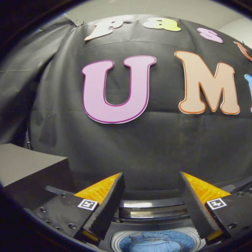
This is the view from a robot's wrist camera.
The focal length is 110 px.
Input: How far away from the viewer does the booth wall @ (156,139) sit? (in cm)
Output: 37.8 centimetres.
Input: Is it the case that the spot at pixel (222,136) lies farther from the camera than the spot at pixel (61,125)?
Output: No.
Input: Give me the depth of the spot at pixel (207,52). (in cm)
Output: 32.5 centimetres.
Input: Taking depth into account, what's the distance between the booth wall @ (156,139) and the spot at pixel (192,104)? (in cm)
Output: 18.9 centimetres.
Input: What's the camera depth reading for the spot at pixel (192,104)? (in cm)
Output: 33.5 centimetres.
